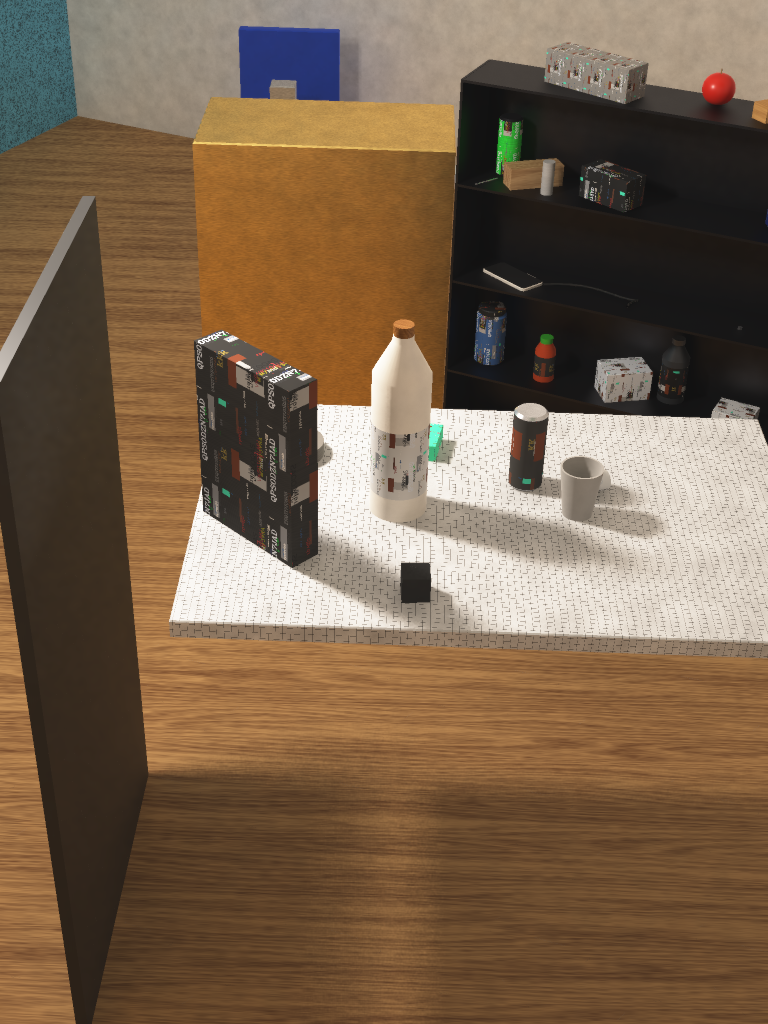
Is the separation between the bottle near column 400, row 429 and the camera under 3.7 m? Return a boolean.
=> true
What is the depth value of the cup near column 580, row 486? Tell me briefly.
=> The camera is 2.15 m from the cup near column 580, row 486.
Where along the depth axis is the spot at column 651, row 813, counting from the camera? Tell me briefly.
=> It's roughly 2.93 m from the lens.
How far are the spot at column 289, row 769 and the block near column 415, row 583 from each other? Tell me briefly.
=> Roughly 1.13 m.
